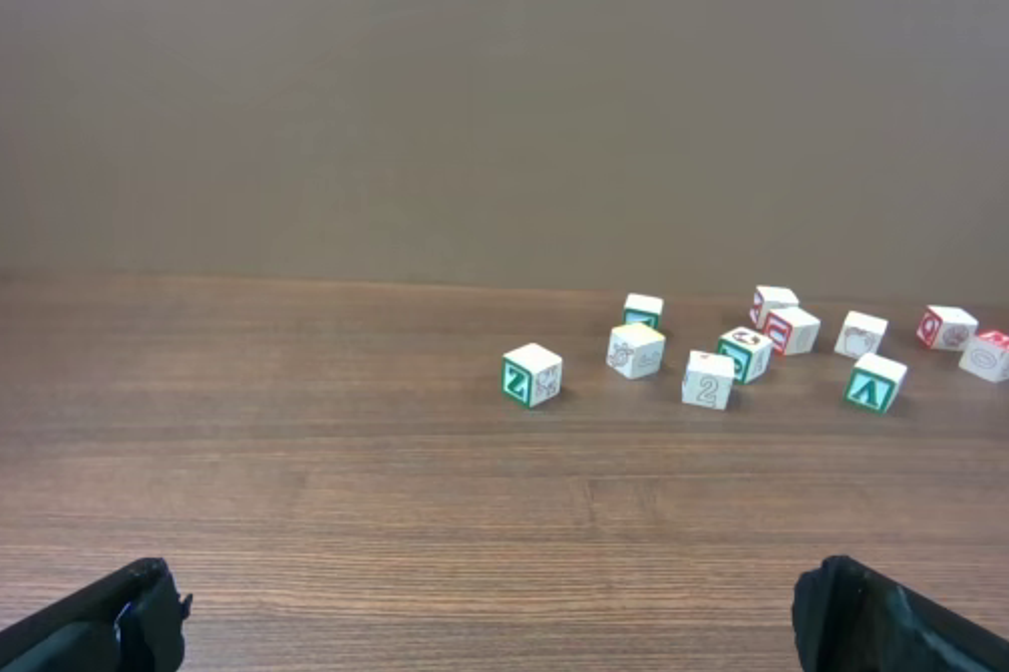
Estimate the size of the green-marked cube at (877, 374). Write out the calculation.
Real span ~ 3.9 cm
Edges: (865, 408), (884, 357)
Span in pixels = sqrt((884 - 865)**2 + (408 - 357)**2) = 54 px
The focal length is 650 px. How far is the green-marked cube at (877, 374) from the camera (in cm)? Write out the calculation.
Depth = focal length * real span / span in pixels = 650 * 3.9 / 54 = 46.9 cm
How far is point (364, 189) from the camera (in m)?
0.579
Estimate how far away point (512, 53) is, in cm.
52.8
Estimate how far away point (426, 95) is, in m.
0.541
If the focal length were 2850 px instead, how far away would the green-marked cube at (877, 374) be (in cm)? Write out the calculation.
Depth = focal length * real span / span in pixels = 2850 * 3.9 / 54 = 205.8 cm
